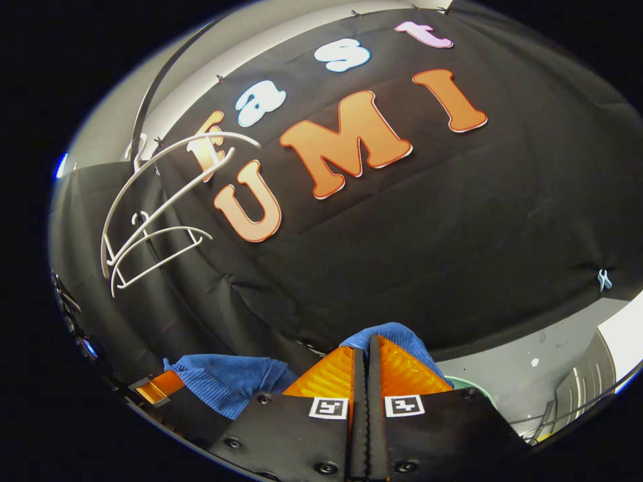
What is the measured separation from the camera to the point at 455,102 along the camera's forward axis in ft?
1.561

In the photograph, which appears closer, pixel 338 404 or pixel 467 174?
pixel 338 404

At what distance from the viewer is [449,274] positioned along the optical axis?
710 mm

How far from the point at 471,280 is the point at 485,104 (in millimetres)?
783

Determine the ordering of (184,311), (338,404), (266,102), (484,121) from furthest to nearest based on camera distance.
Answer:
(184,311) → (266,102) → (484,121) → (338,404)

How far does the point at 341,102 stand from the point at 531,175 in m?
0.751

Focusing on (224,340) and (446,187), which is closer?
(446,187)

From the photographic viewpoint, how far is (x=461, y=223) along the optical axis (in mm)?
625

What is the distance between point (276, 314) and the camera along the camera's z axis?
1.014 meters

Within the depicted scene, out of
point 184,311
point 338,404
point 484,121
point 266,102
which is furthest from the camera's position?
point 184,311

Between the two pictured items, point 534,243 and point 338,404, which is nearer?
point 338,404

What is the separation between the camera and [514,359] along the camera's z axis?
59.0 cm

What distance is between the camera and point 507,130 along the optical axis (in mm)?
433

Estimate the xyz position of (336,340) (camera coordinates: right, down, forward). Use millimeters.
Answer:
(59, 593, 1022)

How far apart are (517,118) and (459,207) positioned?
1.612 ft

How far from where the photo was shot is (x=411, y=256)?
0.731 meters

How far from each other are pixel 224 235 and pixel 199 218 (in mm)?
160

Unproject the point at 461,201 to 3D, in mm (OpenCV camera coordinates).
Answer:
(463, -158, 598)

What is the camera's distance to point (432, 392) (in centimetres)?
6.3

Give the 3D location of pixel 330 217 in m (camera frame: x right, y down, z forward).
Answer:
(0.031, -0.094, 0.766)

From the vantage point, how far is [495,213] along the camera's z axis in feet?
1.850

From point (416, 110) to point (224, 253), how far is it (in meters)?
1.020

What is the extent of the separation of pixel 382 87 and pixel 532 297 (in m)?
1.210
